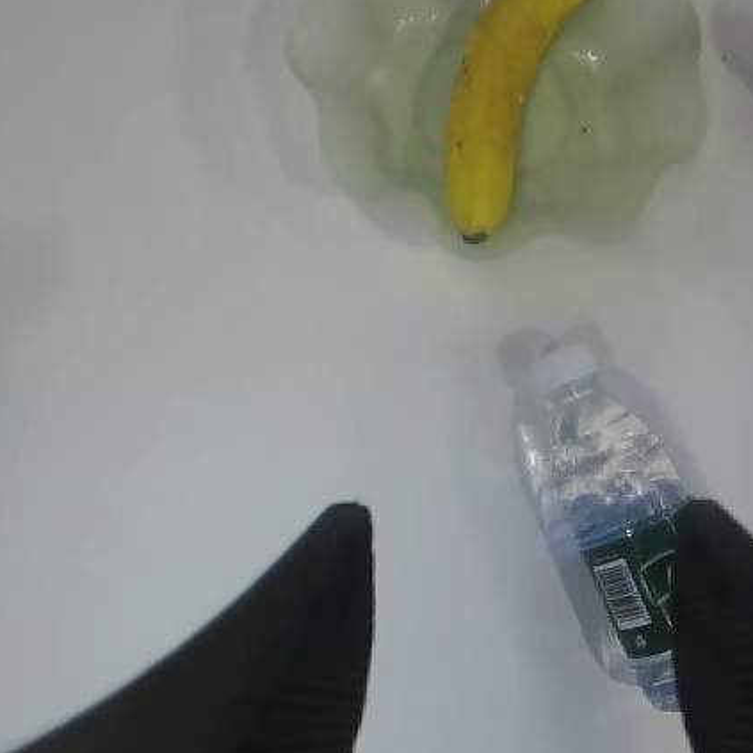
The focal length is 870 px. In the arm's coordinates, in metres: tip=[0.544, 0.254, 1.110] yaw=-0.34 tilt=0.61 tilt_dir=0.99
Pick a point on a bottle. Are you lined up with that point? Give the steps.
Bottle: at (604, 486)
Where the gripper would land if it went straight down: (407, 542)
Offset right in the image: about 0.090 m
Offset up in the image: about 0.027 m
Image right, in the arm's axes = (cos(yaw), sin(yaw)) = (cos(-0.34), sin(-0.34)) = (0.943, -0.333)
Image up, in the arm's axes = (-sin(yaw), cos(yaw)) = (0.333, 0.943)
Move = offset right * image right + offset up * image up = 0.090 * (0.943, -0.333) + 0.027 * (0.333, 0.943) = (0.094, -0.005) m
New position = tip + move = (0.544, 0.254) + (0.094, -0.005) = (0.638, 0.249) m
Distance to move = sqrt(0.094^2 + (-0.005)^2) = 0.094 m
Lined up (within 0.02 m)? 0.094 >= 0.02, so no
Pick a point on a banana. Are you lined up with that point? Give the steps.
Banana: at (513, 34)
Where the gripper would land if it went straight down: (407, 542)
Offset right in the image: about 0.046 m
Offset up in the image: about 0.267 m
Image right, in the arm's axes = (cos(yaw), sin(yaw)) = (cos(-0.34), sin(-0.34)) = (0.943, -0.333)
Image up, in the arm's axes = (-sin(yaw), cos(yaw)) = (0.333, 0.943)
Move = offset right * image right + offset up * image up = 0.046 * (0.943, -0.333) + 0.267 * (0.333, 0.943) = (0.132, 0.236) m
New position = tip + move = (0.544, 0.254) + (0.132, 0.236) = (0.676, 0.490) m
Distance to move = sqrt(0.132^2 + 0.236^2) = 0.270 m
Lined up (within 0.02 m)? 0.270 >= 0.02, so no
